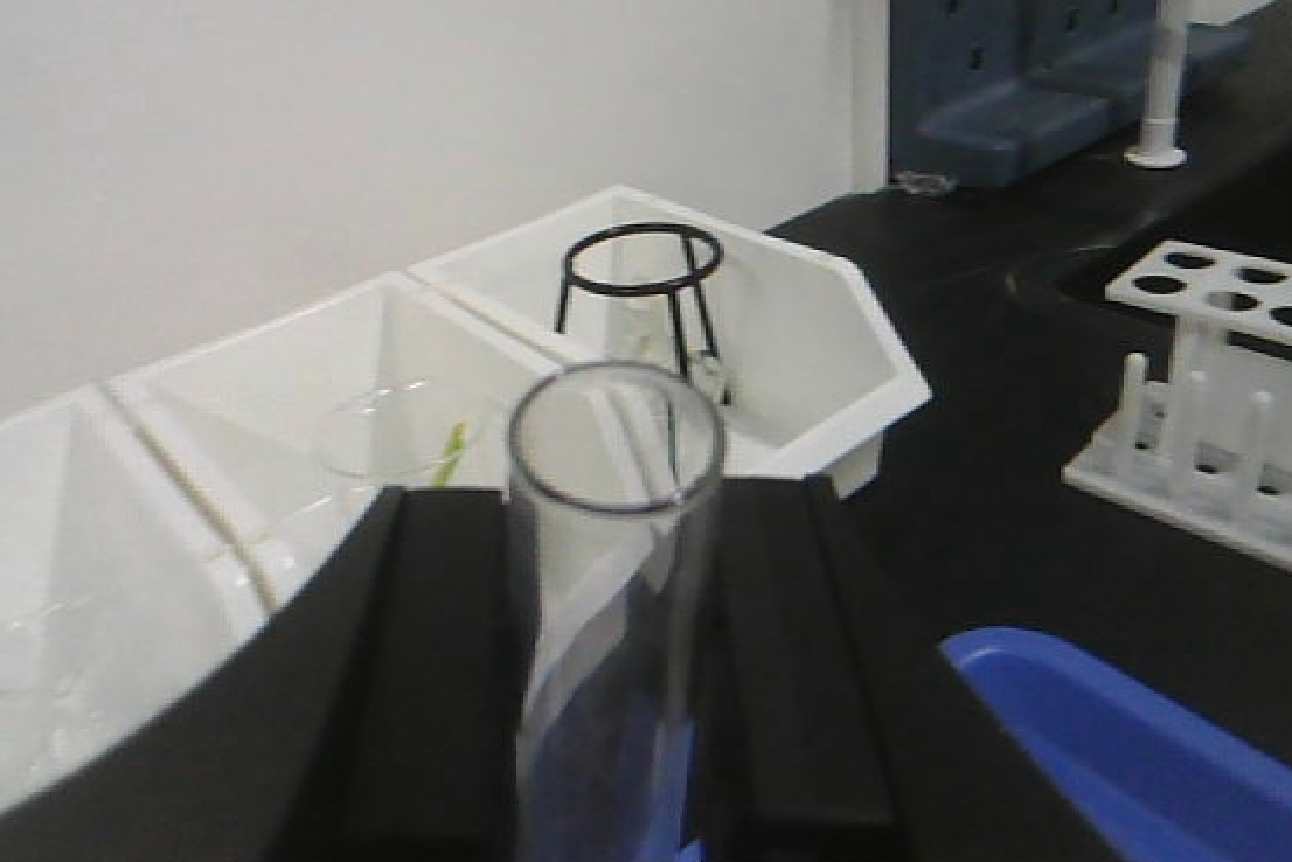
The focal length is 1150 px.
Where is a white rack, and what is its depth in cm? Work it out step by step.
Location: (1246, 447)
Endpoints: (1219, 541), (1286, 262)
Size in the image = √((1286 - 1219)² + (541 - 262)²) = 287 px
Real size ≈ 14.1 cm
Depth = focal length · real size / size in the image = 1150 · 14.1 / 287 = 56.5 cm
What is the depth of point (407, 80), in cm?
67.5
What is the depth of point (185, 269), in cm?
62.3
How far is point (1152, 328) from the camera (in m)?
0.713
